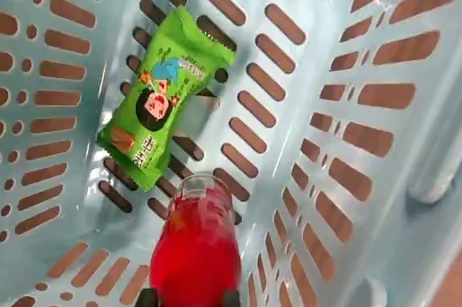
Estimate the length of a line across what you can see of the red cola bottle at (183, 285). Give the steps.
True size ≈ 4.1 cm
Edges: (150, 285), (237, 286)
Apparent size = √((237 − 150)² + (286 − 285)²) = 87 px
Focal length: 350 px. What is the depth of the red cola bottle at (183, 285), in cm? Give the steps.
Depth = focal length × true size ÷ apparent size = 350 × 4.1 ÷ 87 = 16.5 cm
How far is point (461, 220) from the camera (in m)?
0.103
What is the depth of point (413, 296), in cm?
11.1
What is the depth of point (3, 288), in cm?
22.3
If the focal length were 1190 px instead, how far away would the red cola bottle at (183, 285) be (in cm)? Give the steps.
Depth = focal length × true size ÷ apparent size = 1190 × 4.1 ÷ 87 = 56.1 cm
